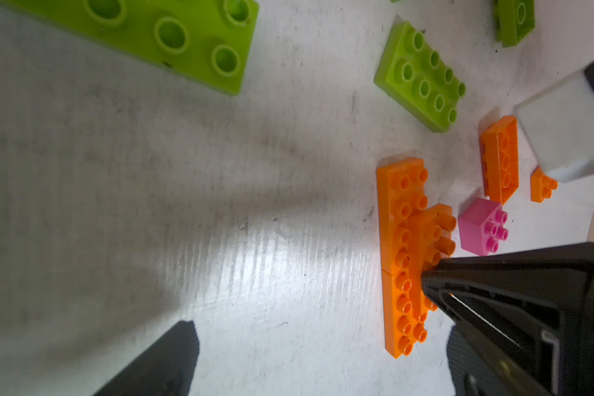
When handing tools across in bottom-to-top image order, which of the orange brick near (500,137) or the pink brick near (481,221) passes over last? The orange brick
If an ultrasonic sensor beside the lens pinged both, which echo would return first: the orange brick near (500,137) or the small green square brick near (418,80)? The small green square brick
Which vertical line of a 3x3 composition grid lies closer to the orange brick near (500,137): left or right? Right
